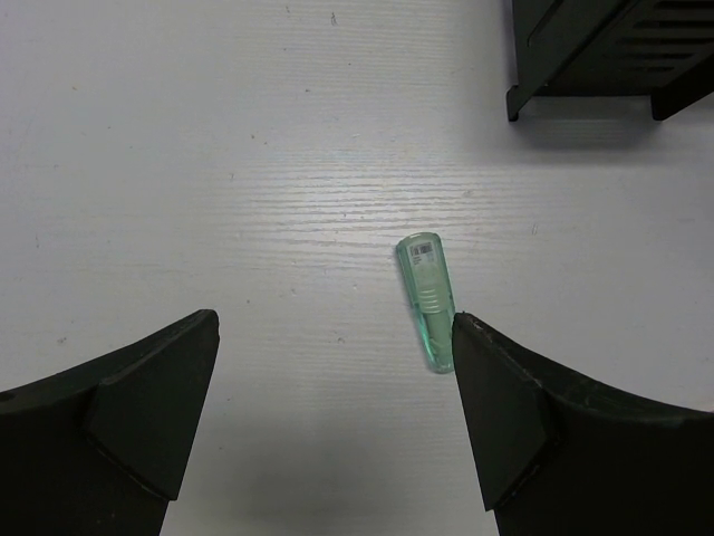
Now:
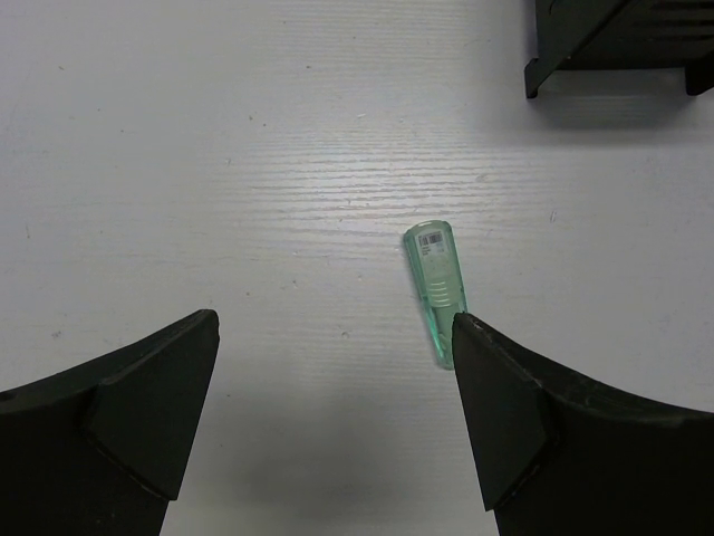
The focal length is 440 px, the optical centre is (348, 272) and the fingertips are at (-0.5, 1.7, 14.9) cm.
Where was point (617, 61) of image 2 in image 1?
[590, 89]
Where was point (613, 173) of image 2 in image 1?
[589, 190]
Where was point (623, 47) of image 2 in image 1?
[594, 76]
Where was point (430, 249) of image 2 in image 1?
[421, 259]
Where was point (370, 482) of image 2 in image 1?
[366, 485]
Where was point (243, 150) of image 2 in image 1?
[245, 166]
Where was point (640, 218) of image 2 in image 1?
[616, 231]
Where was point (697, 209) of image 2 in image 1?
[667, 224]
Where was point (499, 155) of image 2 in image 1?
[484, 173]
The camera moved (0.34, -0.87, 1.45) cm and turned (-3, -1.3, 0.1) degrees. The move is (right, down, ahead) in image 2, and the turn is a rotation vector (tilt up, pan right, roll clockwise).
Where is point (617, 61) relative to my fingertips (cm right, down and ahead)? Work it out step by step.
Same point in image 1: (590, 89)
Lens distortion: small
Without the rotation = (590, 89) rotated by (3, 1.3, -0.1) degrees = (609, 58)
Disparity in x = 609 - 617 = -8 px, too small to triangulate
Depth by eye ~ 25.1 cm
Right of the camera ~ 15.6 cm
Down from the camera ~ -12.2 cm
From the fingertips = (right, down, depth) - fingertips = (15.6, -12.2, 25.1) - (-0.5, 1.7, 14.9) = (16.1, -13.9, 10.2) cm
Between the fingers? no
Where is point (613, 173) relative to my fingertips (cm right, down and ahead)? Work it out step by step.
Same point in image 1: (589, 190)
Lens distortion: small
Without the rotation = (589, 190) rotated by (3, 1.3, -0.1) degrees = (605, 164)
Disparity in y = 164 - 173 = -9 px, too small to triangulate
Depth by eye ~ 26.3 cm
Right of the camera ~ 16.0 cm
Down from the camera ~ -6.0 cm
From the fingertips = (right, down, depth) - fingertips = (16.0, -6.0, 26.3) - (-0.5, 1.7, 14.9) = (16.5, -7.7, 11.4) cm
Between the fingers? no
